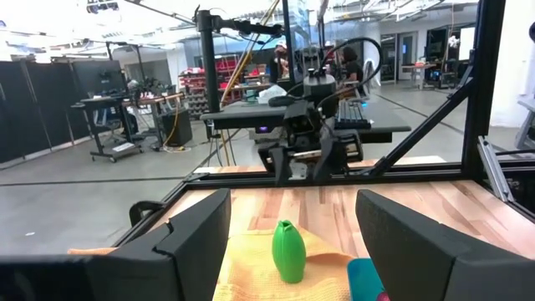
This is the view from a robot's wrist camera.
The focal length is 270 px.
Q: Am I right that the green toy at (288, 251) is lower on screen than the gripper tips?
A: Yes.
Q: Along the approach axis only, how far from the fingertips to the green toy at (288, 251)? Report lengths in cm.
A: Close to 21.6 cm.
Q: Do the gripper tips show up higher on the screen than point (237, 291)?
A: Yes.
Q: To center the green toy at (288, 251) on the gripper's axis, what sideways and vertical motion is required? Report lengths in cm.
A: Go 1.6 cm right and 20.5 cm down.
